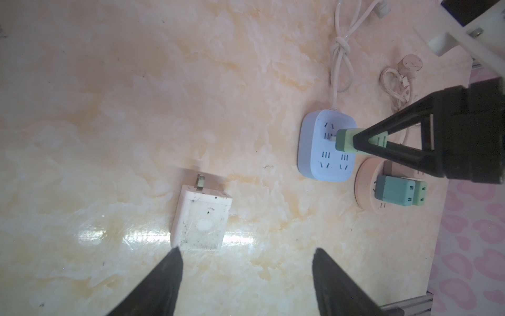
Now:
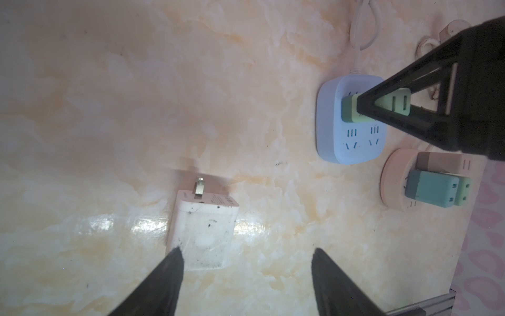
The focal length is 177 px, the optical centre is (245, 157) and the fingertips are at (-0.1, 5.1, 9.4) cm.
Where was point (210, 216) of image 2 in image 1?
[209, 204]
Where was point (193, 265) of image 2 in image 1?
[194, 246]
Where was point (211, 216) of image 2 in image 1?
[210, 204]
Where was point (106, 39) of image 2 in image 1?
[133, 65]
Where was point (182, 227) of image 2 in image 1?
[187, 212]
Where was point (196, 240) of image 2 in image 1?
[197, 224]
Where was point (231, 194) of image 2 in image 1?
[226, 190]
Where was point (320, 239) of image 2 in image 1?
[303, 235]
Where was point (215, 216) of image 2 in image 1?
[213, 205]
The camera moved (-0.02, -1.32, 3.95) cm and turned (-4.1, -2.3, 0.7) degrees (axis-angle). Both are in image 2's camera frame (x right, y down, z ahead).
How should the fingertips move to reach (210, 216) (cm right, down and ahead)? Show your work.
Same point in image 1: (209, 204)
Lens distortion: small
Corrected for the turn = (209, 204) rotated by (4.1, 2.3, -0.7) degrees = (217, 191)
Shift in y = 191 - 216 = -25 px
Pixels from centre = 191 - 157 = 34 px
Depth = (focal length * move down - pixels from centre * move ahead) / shift = (177 * (-1.32) - 34 * 3.95) / (-25) = (-233.64 - 134.3) / (-25) = -367.94 / (-25) = 14.7 cm
Right of the camera ≈ -2.9 cm
Down from the camera ≈ 4.5 cm
Offset = (right, down, depth) - fingertips = (-2.9, 4.5, 14.7) - (-0.1, 5.1, 9.4) = (-2.8, -0.6, 5.3) cm
If I closed now, would that point be between the fingertips? no
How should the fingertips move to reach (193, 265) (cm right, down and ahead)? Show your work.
Same point in image 1: (194, 246)
Lens distortion: small
Corrected for the turn = (194, 246) rotated by (4.1, 2.3, -0.7) degrees = (204, 230)
Shift in y = 230 - 265 = -35 px
Pixels from centre = 230 - 157 = 73 px
Depth = (focal length * move down - pixels from centre * move ahead) / shift = (177 * (-1.32) - 73 * 3.95) / (-35) = (-233.64 - 288.35) / (-35) = -521.99 / (-35) = 14.9 cm
Right of the camera ≈ -4.3 cm
Down from the camera ≈ 8.5 cm
Offset = (right, down, depth) - fingertips = (-4.3, 8.5, 14.9) - (-0.1, 5.1, 9.4) = (-4.2, 3.4, 5.5) cm
If I closed now, would that point be between the fingertips? no
